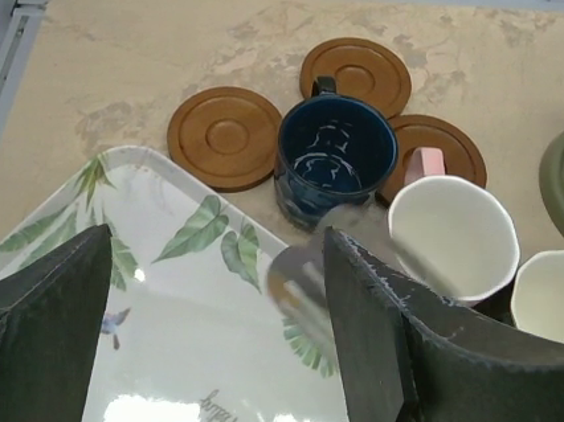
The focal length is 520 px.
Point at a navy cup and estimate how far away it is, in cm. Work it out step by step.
Location: (335, 155)
Edges: (286, 216), (367, 105)
Apparent size = √((367 − 286)² + (216 − 105)²) = 137 px
Actual size ≈ 11.0 cm
Depth = focal length × actual size / apparent size = 520 × 11.0 / 137 = 41.8 cm
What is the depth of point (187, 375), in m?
0.370
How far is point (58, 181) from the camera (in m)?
0.456
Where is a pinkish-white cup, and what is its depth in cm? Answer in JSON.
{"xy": [452, 237], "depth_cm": 35.0}
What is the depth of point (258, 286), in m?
0.406
